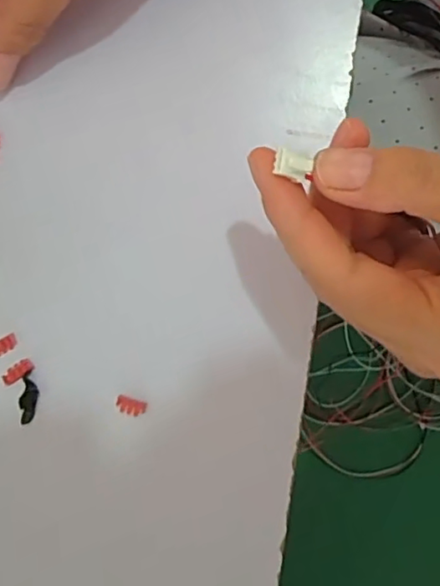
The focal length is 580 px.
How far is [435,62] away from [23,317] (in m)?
0.32

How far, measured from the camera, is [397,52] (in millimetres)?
394

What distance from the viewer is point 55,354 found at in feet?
0.76

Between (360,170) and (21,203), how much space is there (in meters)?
0.14

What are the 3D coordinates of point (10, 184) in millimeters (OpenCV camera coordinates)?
(-81, -44, 233)

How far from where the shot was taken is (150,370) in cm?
22.8

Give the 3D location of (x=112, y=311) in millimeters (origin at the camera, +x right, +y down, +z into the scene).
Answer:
(-40, 5, 231)

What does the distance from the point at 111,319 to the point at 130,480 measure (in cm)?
5.6

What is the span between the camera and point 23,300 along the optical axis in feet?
0.76

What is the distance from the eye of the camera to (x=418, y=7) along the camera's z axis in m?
0.44

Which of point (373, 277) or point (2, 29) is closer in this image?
point (373, 277)

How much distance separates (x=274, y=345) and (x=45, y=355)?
8.4 centimetres

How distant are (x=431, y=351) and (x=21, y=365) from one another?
145 mm

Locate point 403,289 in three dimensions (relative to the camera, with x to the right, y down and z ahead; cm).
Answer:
(5.6, -0.1, 17.5)

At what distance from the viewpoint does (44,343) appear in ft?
0.76

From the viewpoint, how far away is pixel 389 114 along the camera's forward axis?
359 mm

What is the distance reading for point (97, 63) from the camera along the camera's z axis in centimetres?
23.3

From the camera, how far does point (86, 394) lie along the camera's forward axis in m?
0.23

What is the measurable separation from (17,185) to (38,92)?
0.125 ft
